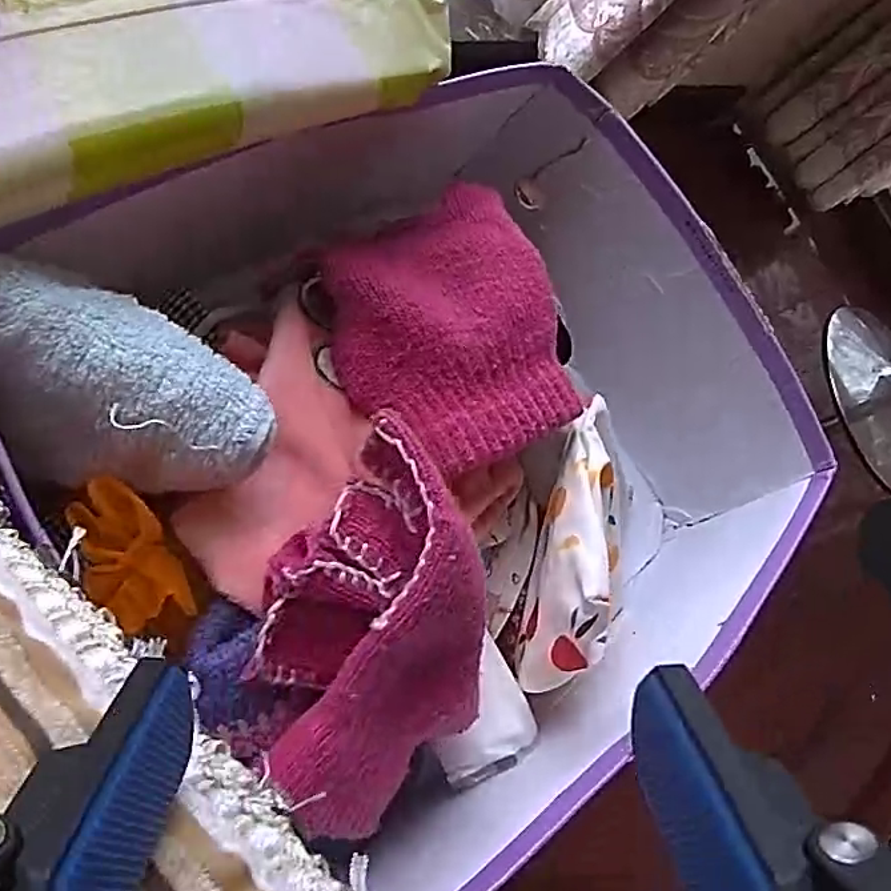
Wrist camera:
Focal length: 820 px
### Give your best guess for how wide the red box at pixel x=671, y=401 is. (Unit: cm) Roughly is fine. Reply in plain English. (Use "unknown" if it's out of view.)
unknown

### Give a pixel on the grey-blue rolled towel, and its distance along the optical axis in cm. (Use "unknown" if it's out of view.)
x=117, y=377, 21 centimetres

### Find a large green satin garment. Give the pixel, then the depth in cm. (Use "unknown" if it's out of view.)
unknown

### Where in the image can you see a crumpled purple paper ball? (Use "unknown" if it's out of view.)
unknown

### Where in the image do you see a purple-edged white box, and how far from the camera (in cm)? (Use "unknown" if it's out of view.)
x=743, y=390, 39 centimetres

### the magenta knit garment at pixel x=450, y=350, width
(Unit: cm) Roughly is fine. Reply in plain English. (Use "unknown" if it's out of view.)
About 9 centimetres across.

